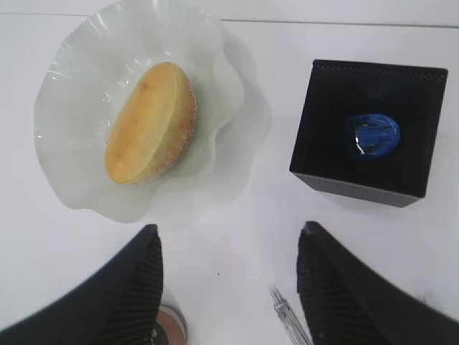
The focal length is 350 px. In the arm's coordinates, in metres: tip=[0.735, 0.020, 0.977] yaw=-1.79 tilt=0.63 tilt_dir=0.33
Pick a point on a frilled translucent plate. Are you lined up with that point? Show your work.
Frilled translucent plate: pixel (67, 172)
Where the gripper would land if lowered straight down: (304, 209)
Error right in the image: about -0.219 m
Error up in the image: about 0.035 m
Image right, in the arm's axes = (cos(yaw), sin(yaw)) = (cos(-1.79), sin(-1.79)) = (-0.217, -0.976)
Image up, in the arm's axes = (-sin(yaw), cos(yaw)) = (0.976, -0.217)
Move = error right * image right + error up * image up = -0.219 * (-0.217, -0.976) + 0.035 * (0.976, -0.217) = (0.082, 0.206) m
New position = tip + move = (0.735, 0.020) + (0.082, 0.206) = (0.817, 0.226) m
Length of the move = sqrt(0.082^2 + 0.206^2) = 0.222 m
Lined up (within 0.02 m)? 0.222 >= 0.02, so no
